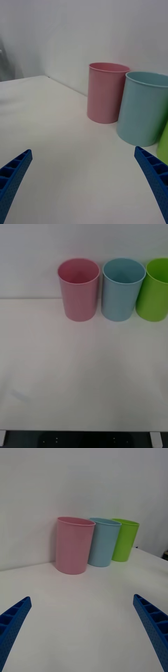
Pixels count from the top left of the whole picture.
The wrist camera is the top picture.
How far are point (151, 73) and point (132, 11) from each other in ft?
0.773

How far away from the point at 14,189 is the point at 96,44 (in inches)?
26.82

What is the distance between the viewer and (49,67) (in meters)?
1.032

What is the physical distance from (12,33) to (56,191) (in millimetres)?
1545

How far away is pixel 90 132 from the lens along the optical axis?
1.727 feet

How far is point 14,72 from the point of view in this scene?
1.666m

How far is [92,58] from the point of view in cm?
69.9

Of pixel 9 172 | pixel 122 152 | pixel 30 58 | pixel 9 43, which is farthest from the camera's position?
pixel 9 43

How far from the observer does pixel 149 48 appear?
19.27 inches

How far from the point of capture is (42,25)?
92.5 centimetres

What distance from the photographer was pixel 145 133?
448mm

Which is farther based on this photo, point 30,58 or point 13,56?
point 13,56

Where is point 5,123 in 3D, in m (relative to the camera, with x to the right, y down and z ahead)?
(-0.309, 0.042, 0.550)

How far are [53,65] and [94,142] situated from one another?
70.6 cm

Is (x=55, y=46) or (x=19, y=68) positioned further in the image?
(x=19, y=68)

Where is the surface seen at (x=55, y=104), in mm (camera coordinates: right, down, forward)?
(-139, -46, 717)

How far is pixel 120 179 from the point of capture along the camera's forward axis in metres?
0.363

